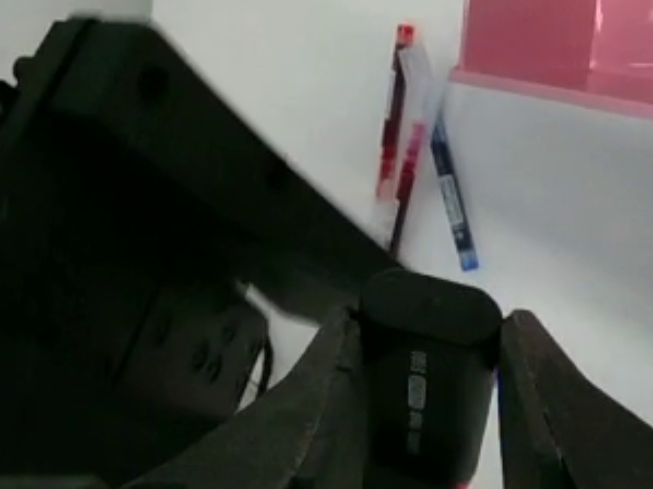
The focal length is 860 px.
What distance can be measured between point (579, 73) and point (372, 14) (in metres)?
0.26

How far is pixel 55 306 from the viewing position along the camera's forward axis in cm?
16.4

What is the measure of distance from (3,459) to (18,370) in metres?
0.01

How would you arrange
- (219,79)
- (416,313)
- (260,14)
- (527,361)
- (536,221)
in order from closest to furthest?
(527,361), (416,313), (536,221), (260,14), (219,79)

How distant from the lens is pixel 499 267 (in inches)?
19.10

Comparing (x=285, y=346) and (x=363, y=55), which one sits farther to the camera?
(x=285, y=346)

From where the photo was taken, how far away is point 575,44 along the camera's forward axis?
1.021 ft

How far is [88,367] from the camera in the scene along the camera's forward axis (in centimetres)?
17.1

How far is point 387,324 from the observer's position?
0.14 meters

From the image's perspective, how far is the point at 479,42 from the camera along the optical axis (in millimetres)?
287

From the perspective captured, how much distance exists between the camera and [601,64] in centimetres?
31.5

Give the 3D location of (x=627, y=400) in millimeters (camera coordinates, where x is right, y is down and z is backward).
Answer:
(152, 79, -421)

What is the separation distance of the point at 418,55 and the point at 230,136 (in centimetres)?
36.9

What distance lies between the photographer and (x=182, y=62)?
6.37 inches

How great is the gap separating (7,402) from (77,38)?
2.51 inches

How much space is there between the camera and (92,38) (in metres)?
0.16

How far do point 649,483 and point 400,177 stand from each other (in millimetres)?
477

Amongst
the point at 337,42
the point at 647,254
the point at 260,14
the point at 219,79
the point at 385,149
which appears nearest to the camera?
the point at 647,254

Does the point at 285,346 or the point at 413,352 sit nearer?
the point at 413,352

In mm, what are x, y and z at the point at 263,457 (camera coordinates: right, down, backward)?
(-6, 20, -86)

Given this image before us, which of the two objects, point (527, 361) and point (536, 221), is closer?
point (527, 361)

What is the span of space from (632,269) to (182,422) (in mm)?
303

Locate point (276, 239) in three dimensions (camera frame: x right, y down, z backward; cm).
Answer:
(-0.9, -0.1, -17.3)
